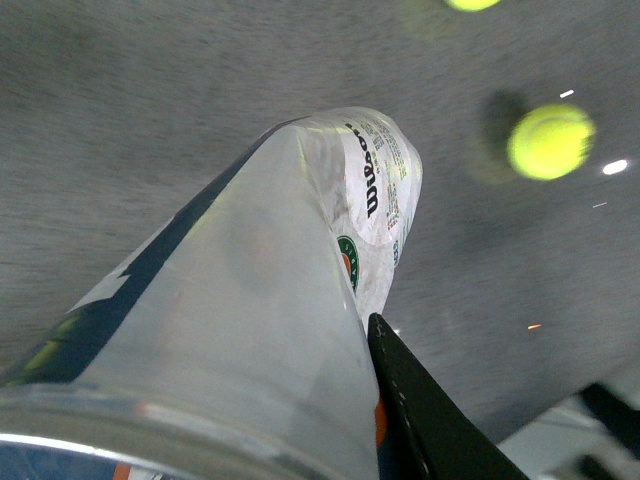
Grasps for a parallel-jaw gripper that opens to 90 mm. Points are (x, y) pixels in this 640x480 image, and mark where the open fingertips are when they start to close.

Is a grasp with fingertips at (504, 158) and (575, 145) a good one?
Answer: Yes

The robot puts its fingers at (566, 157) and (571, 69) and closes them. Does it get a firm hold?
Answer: No

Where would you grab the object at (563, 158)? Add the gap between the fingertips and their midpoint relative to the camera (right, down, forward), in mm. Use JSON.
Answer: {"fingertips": [[540, 188], [543, 98]], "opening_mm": 82, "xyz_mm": [205, -94, 366]}

